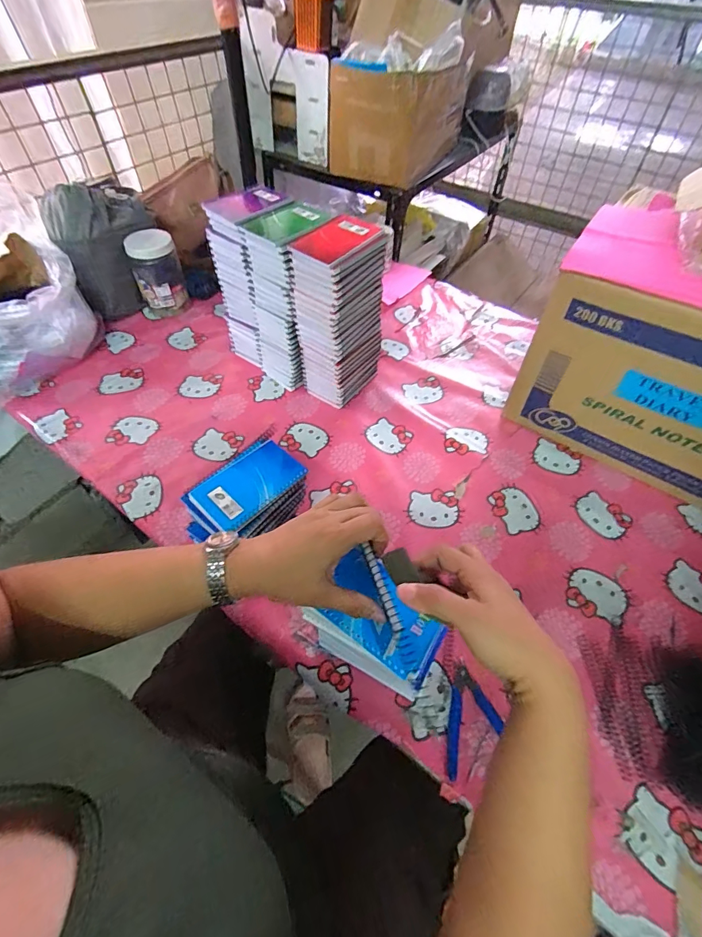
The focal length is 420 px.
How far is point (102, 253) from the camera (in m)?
0.854
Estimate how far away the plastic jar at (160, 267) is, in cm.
94.2
